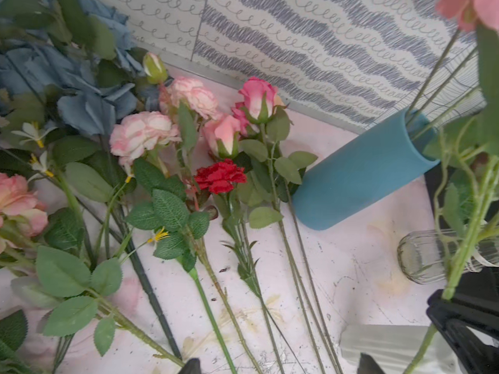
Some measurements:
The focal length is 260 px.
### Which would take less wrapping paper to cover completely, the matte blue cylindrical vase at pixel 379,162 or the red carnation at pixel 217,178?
The red carnation

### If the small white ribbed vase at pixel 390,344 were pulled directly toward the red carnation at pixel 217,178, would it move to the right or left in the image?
Left

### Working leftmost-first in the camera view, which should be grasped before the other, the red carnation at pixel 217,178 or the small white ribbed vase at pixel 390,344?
The red carnation

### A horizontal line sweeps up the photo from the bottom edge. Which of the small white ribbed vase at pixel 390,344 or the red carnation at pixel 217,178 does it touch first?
The small white ribbed vase

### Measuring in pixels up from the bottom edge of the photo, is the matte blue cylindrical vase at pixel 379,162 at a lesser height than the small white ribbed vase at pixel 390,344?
No

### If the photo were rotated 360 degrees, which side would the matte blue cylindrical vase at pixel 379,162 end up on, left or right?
Right

